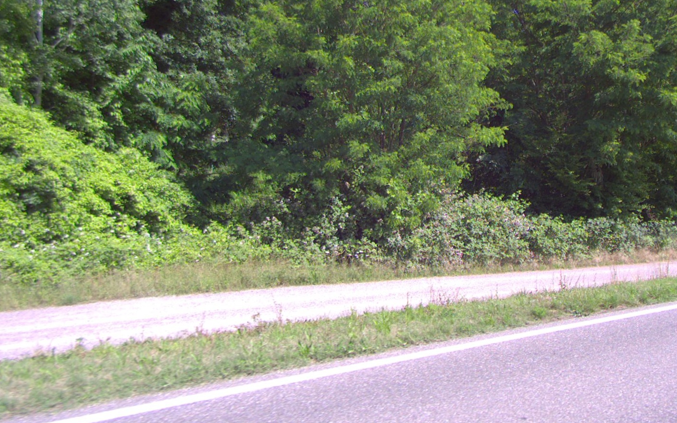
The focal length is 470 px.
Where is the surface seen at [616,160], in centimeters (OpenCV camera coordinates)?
(935, -164, 1512)

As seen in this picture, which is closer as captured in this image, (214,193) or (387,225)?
(387,225)

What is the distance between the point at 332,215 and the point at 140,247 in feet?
15.1

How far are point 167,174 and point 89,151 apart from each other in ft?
6.77

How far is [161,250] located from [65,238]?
193cm

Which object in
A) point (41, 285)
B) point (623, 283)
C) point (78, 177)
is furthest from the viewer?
point (78, 177)

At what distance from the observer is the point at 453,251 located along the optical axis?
41.0 ft

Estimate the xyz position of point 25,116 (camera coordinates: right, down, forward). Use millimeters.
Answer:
(-6949, -2052, 11060)

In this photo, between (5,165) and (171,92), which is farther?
(171,92)

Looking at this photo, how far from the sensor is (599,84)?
1650cm

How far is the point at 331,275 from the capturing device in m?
10.6

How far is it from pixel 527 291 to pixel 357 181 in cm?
578

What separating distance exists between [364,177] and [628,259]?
9169mm

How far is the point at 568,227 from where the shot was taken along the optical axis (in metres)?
14.3

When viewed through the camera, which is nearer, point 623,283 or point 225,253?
point 623,283

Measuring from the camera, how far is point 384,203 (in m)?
11.6

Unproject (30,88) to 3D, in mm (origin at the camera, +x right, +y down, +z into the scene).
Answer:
(-8071, -3126, 13020)

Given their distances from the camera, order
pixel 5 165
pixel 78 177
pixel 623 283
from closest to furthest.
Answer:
pixel 623 283
pixel 5 165
pixel 78 177

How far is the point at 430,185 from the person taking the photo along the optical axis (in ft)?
45.5

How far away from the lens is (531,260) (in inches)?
515

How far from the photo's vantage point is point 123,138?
14856 mm

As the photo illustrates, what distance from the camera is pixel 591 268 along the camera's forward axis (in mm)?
12212

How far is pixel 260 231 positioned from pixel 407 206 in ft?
13.1
